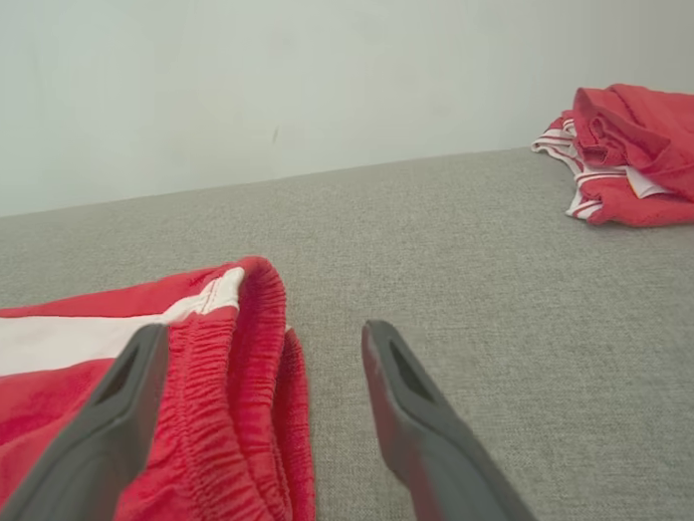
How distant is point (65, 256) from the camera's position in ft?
1.062

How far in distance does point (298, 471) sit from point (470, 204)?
0.229m

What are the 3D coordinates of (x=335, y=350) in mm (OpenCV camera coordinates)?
(-5, 41, 224)

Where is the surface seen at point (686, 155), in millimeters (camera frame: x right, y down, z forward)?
(187, -57, 301)

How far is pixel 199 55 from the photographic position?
574 millimetres

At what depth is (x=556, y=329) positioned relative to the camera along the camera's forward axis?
22.5cm

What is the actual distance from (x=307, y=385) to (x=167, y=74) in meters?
0.505

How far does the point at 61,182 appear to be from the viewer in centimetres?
64.3

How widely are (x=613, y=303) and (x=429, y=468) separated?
198 mm

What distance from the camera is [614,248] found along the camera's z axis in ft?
0.902

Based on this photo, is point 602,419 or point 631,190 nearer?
point 602,419

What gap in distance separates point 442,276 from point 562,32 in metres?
0.417

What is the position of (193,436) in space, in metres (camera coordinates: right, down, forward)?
(-0.043, 0.050, 0.131)

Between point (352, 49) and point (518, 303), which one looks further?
point (352, 49)

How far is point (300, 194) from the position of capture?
39.4 cm

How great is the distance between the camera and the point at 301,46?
1.869 feet

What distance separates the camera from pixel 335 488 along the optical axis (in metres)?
0.166

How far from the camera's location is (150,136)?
615 millimetres

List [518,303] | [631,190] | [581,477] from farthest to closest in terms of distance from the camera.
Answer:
[631,190] > [518,303] > [581,477]

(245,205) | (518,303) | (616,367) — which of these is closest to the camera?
(616,367)

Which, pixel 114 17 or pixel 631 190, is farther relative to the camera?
pixel 114 17

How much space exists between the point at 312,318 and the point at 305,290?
0.082ft

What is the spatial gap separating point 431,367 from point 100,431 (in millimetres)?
159
